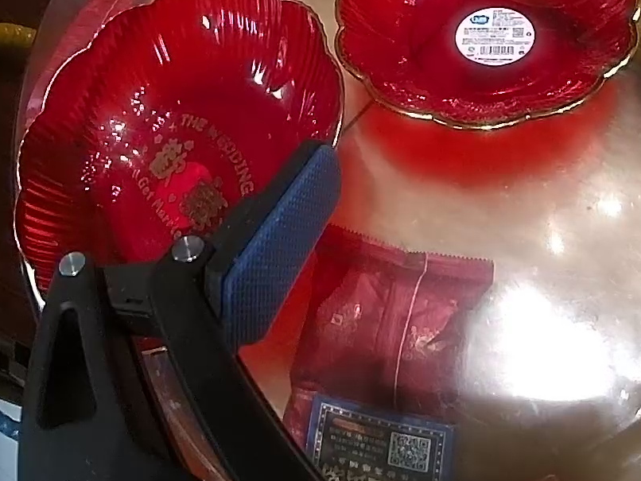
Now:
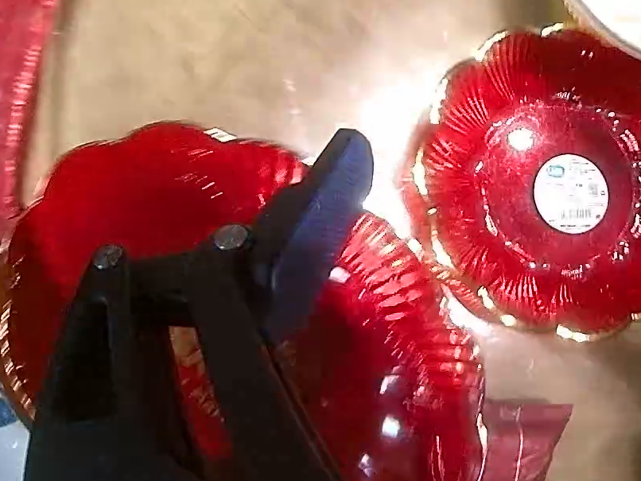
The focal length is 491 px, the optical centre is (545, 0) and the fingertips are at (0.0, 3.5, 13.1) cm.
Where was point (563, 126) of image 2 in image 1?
out of view
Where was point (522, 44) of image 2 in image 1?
out of view
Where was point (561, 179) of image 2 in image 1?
[486, 25]
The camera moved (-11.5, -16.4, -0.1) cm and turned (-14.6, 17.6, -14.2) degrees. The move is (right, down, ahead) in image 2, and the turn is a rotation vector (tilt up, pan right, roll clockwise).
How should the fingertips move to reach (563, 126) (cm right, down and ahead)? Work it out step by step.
Same point in image 1: out of view, so can't triangulate
Estimated depth: about 25.8 cm
Right of the camera = (x - centre x) * depth / focal length = (563 - 545) * 25.8 / 491 = 0.9 cm
Down from the camera = (y - centre y) * depth / focal length = (126 - 0) * 25.8 / 491 = 6.6 cm
From the fingertips = (right, down, depth) - fingertips = (0.9, 6.6, 25.8) - (0.0, 3.5, 13.1) = (0.9, 3.1, 12.7) cm
If I closed now, would that point be between the fingertips? no
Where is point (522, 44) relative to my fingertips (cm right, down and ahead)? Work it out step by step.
Same point in image 1: out of view, so can't triangulate
Estimated depth: about 24.8 cm
Right of the camera = (x - centre x) * depth / focal length = (522 - 545) * 24.8 / 491 = -1.2 cm
Down from the camera = (y - centre y) * depth / focal length = (44 - 0) * 24.8 / 491 = 2.2 cm
From the fingertips = (right, down, depth) - fingertips = (-1.2, 2.2, 24.8) - (0.0, 3.5, 13.1) = (-1.2, -1.3, 11.7) cm
If I closed now, would that point be between the fingertips? no
